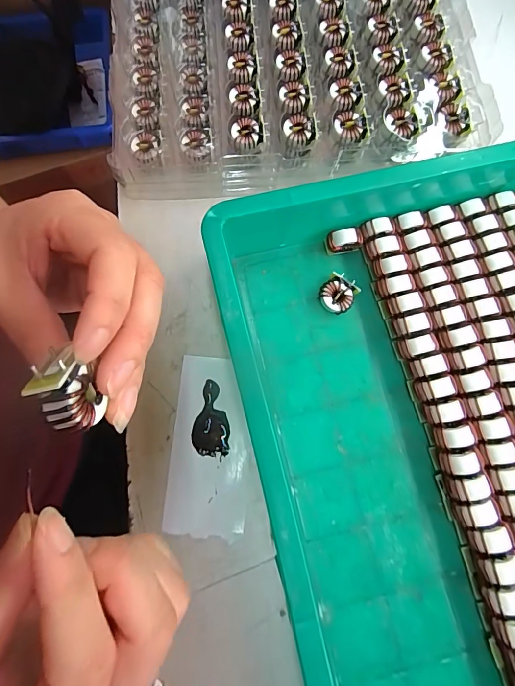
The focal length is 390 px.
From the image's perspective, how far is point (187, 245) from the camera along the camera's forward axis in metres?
0.306

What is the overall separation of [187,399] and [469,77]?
0.341 m

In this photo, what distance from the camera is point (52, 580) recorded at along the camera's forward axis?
0.437 ft

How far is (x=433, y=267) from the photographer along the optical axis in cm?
28.8

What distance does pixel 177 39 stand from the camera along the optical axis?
11.16 inches

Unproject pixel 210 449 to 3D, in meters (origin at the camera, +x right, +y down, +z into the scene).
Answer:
(-0.034, 0.068, 0.304)

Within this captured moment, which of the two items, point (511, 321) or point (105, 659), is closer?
point (105, 659)

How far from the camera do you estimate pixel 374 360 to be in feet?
1.015

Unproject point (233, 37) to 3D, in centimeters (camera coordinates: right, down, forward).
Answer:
(-1.9, -25.9, 27.4)

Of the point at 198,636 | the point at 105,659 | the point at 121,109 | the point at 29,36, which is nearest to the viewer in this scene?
the point at 105,659

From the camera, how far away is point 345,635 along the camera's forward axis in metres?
0.300

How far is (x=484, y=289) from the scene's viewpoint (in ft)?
0.950

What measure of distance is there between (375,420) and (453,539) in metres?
0.087

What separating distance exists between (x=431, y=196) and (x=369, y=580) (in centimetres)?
26.3

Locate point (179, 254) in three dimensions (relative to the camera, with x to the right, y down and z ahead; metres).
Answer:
(-0.064, -0.077, 0.307)

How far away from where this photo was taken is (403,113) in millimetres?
276

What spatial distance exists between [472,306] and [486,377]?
49 millimetres

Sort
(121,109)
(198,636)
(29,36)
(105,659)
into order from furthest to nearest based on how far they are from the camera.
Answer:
(29,36) > (198,636) > (121,109) > (105,659)

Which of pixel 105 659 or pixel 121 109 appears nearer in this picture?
pixel 105 659

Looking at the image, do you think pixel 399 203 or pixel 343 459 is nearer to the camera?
pixel 399 203

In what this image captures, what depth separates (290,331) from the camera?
308mm

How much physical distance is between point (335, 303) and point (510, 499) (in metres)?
0.160

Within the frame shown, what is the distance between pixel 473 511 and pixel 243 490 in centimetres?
14.6
